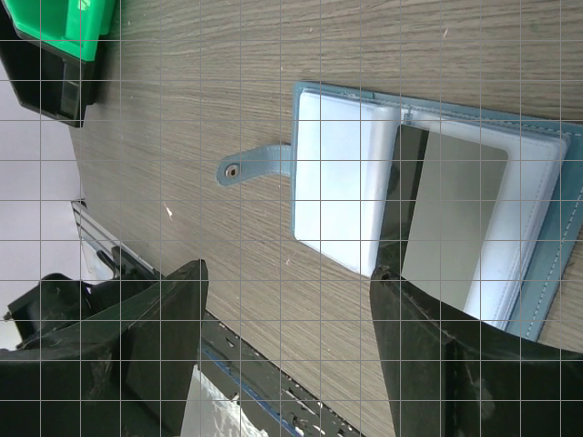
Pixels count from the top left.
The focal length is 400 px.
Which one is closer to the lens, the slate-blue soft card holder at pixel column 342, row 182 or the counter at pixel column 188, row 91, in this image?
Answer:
slate-blue soft card holder
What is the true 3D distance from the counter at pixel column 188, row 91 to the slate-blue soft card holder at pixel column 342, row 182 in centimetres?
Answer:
18.0
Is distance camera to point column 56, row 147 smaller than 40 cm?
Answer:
no
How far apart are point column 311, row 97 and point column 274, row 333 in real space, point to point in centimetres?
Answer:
20.8
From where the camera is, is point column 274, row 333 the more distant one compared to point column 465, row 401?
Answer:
yes
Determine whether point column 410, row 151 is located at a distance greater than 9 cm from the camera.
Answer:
yes
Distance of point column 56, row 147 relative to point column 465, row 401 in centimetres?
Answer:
77.2
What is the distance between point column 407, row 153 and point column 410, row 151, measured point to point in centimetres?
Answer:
0.2
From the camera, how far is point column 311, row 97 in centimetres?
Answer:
22.1
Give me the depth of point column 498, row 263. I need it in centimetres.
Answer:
16.5
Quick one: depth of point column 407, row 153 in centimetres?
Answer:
18.5
